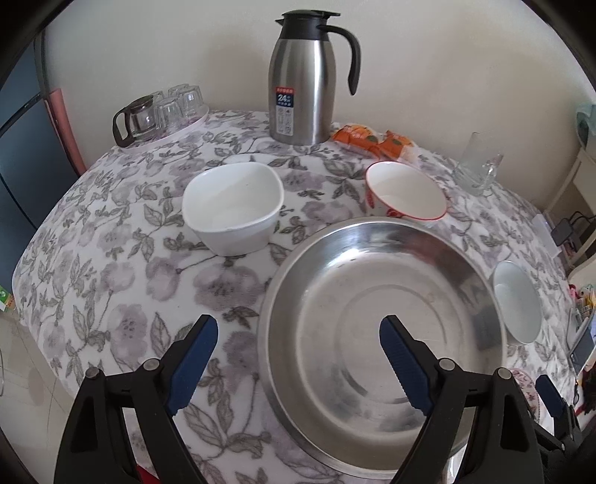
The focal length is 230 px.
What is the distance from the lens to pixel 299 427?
0.381 ft

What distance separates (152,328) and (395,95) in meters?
0.630

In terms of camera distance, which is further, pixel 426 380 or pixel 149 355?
pixel 149 355

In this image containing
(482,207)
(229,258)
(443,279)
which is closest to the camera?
(443,279)

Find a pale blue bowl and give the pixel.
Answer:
[518, 301]

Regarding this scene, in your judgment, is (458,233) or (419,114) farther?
(419,114)

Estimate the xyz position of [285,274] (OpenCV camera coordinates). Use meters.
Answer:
(-0.009, 0.014, 0.182)

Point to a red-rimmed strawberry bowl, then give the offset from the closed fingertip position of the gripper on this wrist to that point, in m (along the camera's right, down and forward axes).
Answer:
[406, 195], offset (0.164, -0.126, 0.176)

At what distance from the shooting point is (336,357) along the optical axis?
0.176 metres

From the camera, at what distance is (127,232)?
10.84 inches

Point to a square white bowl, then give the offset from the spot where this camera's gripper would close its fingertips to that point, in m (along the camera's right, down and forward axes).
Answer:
[233,206], offset (-0.088, -0.104, 0.174)

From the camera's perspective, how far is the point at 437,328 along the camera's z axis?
188 millimetres

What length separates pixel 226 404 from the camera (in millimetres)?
170

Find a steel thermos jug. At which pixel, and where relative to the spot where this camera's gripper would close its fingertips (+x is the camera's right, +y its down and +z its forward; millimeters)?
(302, 89), offset (9, -320, 185)

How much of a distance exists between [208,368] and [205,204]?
0.196 m

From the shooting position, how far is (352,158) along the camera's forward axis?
0.387m

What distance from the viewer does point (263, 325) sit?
15.8 centimetres

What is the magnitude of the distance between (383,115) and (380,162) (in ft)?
0.962

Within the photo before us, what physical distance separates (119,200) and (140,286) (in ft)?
0.692

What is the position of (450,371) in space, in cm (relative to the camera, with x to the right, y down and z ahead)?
(5.5, 4.1, 6.1)

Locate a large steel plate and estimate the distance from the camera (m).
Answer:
(380, 290), 0.212 m

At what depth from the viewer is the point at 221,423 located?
0.158 metres
